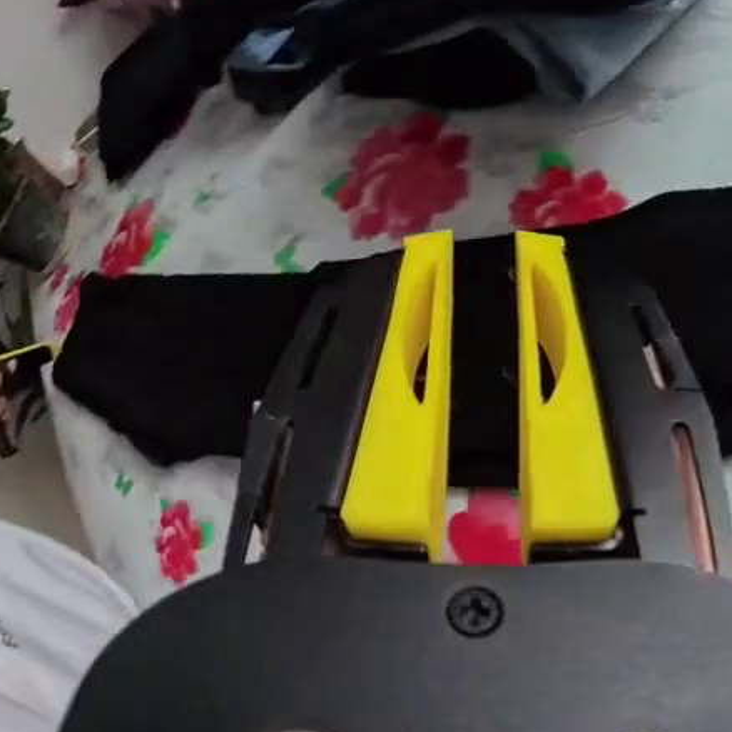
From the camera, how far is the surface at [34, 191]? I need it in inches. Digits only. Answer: 36.6
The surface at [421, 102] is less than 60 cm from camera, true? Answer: Yes
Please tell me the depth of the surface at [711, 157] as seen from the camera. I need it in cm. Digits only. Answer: 25.3
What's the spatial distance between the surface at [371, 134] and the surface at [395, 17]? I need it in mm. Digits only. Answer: 160
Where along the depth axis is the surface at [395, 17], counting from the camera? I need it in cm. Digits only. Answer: 32.1
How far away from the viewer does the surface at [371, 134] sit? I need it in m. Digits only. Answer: 0.476
